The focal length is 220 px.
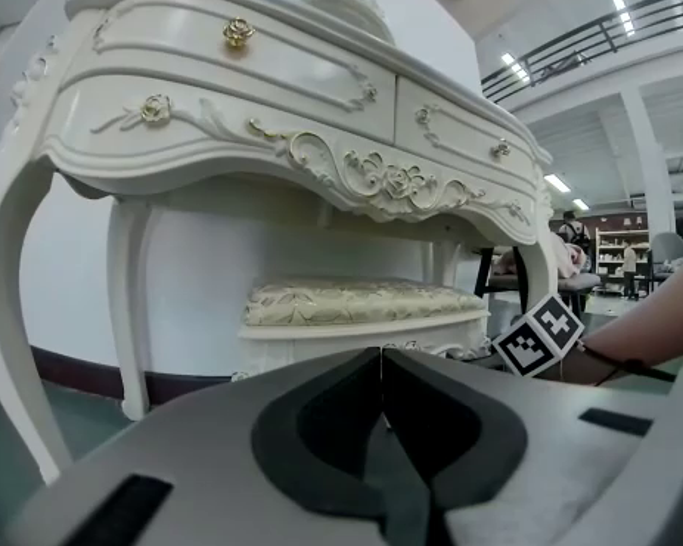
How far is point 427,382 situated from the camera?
0.257 ft

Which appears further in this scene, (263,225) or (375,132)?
(263,225)

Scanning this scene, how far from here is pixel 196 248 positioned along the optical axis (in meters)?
0.54

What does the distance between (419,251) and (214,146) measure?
2.520ft

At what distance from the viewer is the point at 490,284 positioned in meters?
0.68

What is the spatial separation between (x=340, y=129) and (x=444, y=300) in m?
0.25

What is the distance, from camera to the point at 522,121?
1.97 m

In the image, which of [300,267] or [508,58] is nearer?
[300,267]

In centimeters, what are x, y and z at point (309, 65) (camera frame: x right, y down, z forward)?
(-4.5, -22.2, 18.5)

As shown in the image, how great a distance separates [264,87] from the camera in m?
0.17

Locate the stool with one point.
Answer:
(351, 301)

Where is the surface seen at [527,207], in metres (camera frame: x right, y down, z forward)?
(0.342, -0.115, 0.313)

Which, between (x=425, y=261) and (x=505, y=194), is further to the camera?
(x=425, y=261)

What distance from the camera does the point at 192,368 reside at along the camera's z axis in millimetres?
574

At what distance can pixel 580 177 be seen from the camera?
9.881 ft

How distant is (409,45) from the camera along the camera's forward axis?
25.82 inches

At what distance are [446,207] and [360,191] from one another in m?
0.13

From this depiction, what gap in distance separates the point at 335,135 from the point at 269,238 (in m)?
0.44
